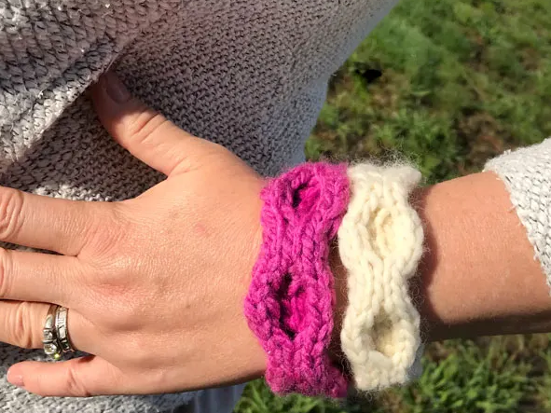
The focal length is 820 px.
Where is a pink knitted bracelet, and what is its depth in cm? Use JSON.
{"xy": [298, 279], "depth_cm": 28.4}
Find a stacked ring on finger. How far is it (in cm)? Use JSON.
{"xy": [56, 333], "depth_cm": 31.2}
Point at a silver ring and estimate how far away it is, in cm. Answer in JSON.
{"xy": [51, 336], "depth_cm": 31.2}
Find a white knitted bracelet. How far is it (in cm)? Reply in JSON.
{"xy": [380, 276], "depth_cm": 27.9}
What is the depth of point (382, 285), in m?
0.278
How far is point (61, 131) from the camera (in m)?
0.297
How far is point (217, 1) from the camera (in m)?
0.293
